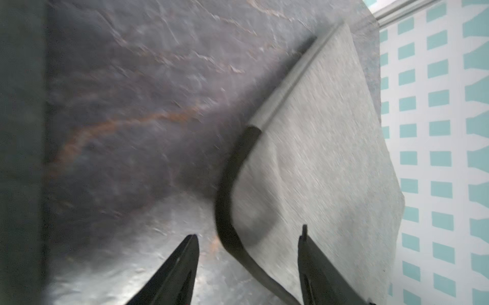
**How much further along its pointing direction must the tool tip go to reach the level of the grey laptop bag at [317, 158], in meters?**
0.079 m or so.

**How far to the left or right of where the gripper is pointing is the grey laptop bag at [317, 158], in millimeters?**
69 mm to the right to line up with the grey laptop bag at [317, 158].

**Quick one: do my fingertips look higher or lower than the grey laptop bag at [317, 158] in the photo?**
In the photo, the fingertips appear lower than the grey laptop bag at [317, 158].

